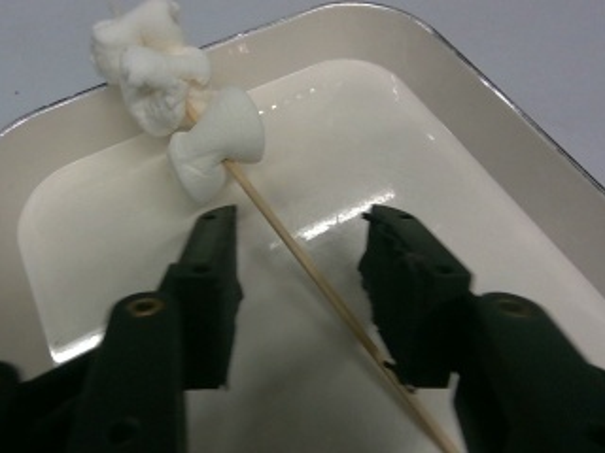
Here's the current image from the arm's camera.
Between point column 157, row 180 and point column 172, row 335, the one closer to the camera is point column 172, row 335.
Taking the single wooden skewer seen at column 309, row 274 as the reference, point column 454, row 168 is farther away by 0.021 m.
The straight-line distance between the single wooden skewer seen at column 309, row 274 and point column 157, row 180 is 0.056 m.
Between point column 235, row 48 and point column 135, row 93, the one lying at greater depth is point column 235, row 48.
The segment joining point column 135, row 93 and point column 214, row 140 has a length of 0.025 m.
Measured from the camera, point column 456, row 253 is 0.120 m away.
